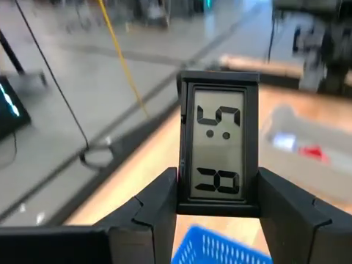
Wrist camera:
The small clock at (219, 153) has a depth from the camera of four inches.
